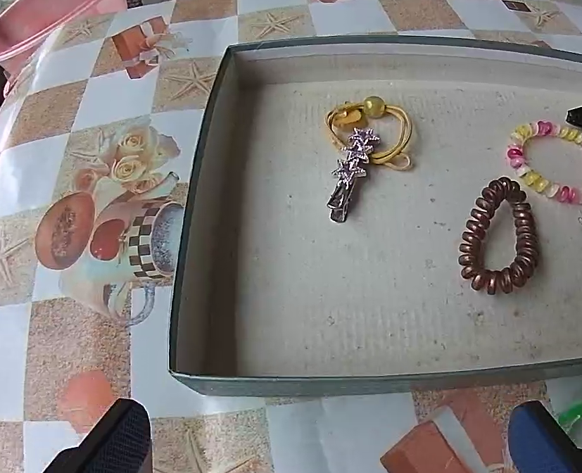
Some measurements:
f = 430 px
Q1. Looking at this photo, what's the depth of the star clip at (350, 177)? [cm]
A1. 22.1 centimetres

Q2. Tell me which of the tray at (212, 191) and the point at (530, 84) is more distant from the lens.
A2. the point at (530, 84)

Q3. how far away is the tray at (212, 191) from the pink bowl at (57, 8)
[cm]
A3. 105.6 centimetres

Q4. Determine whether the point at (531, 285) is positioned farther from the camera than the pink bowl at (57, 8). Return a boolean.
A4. false

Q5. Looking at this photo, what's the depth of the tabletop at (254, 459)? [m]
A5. 0.165 metres

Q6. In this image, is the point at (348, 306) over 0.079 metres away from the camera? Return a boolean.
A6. true

